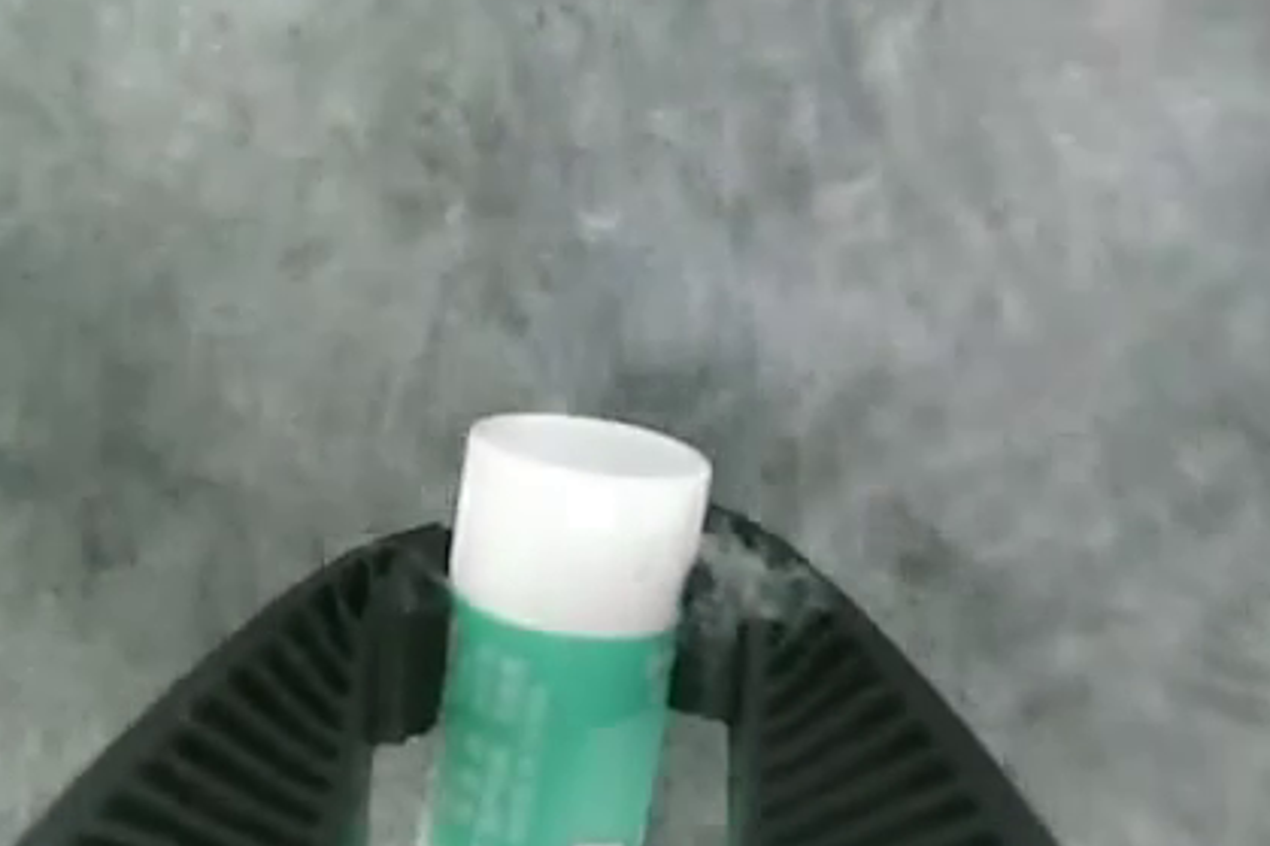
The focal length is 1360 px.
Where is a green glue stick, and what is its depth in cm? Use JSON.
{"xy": [577, 520], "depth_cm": 10.7}
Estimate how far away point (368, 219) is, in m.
0.13
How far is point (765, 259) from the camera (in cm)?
12.5
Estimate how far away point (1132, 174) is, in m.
0.12
